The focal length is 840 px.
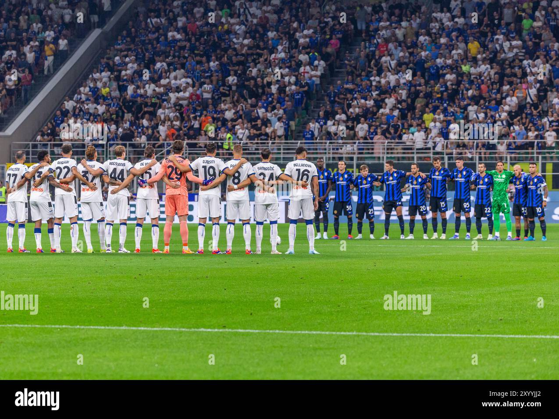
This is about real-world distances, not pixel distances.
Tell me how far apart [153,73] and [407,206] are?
17.6m

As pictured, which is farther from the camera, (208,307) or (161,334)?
(208,307)

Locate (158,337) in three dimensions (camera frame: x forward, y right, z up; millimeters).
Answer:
(8412, -1221, -1289)

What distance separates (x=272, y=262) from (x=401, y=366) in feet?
30.8

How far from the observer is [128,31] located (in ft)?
156

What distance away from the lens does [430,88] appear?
3779cm

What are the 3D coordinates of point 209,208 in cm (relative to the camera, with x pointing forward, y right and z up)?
(1834, -153, 1)

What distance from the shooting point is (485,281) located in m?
13.4

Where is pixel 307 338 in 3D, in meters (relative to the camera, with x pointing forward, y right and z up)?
(8.45, 0.28, -1.30)

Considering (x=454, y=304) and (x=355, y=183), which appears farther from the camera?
(x=355, y=183)

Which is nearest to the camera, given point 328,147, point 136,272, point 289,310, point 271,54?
point 289,310

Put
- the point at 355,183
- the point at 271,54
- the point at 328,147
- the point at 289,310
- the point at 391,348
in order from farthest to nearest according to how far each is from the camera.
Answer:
1. the point at 271,54
2. the point at 328,147
3. the point at 355,183
4. the point at 289,310
5. the point at 391,348

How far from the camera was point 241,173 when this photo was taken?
59.7 feet

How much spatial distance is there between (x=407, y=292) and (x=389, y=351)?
411 cm

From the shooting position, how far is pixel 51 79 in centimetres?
4485

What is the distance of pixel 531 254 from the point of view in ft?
62.3

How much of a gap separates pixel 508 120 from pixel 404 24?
29.9ft

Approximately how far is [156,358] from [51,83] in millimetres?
39433

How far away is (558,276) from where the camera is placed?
14157 millimetres

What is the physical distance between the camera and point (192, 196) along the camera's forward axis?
3312cm

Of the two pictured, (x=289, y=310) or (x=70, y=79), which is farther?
(x=70, y=79)

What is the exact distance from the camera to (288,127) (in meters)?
38.0
